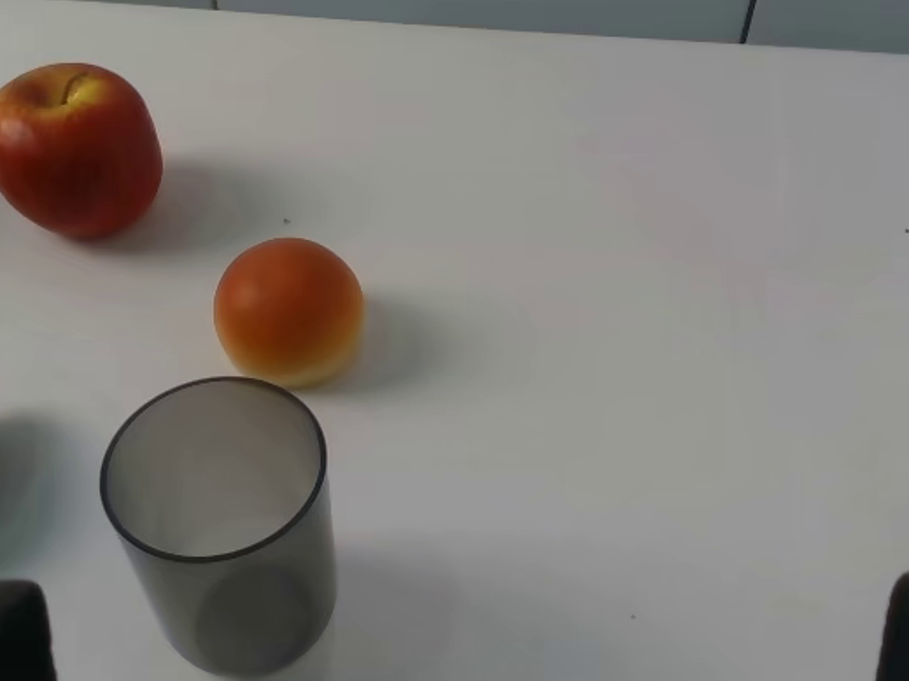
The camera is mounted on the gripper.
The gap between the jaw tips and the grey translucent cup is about two hundred eighty-nine millimetres.
